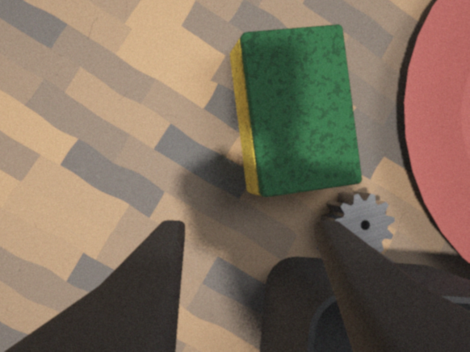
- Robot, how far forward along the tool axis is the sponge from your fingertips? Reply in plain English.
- The remaining forward travel before the fingers are even with the sponge is 5.1 in.
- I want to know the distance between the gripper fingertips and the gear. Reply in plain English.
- From the fingertips, the distance to the gear comes to 6.6 in.
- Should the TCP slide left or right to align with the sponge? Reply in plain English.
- With the gripper as reference, the sponge sits to the right.
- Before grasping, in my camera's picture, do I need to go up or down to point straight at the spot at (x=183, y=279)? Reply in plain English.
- To point straight at the spot at (x=183, y=279), the robot's hand shifts in its camera picture down.
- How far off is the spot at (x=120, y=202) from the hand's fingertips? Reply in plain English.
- Measured from the fingertips, the spot at (x=120, y=202) is 6.3 in away.
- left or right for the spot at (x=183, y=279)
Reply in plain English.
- With the gripper as reference, the spot at (x=183, y=279) sits to the left.
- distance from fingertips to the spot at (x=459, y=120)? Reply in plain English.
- Straight-line range from the fingertips to the spot at (x=459, y=120): 9.4 in.
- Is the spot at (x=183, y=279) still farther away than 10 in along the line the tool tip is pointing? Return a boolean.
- False
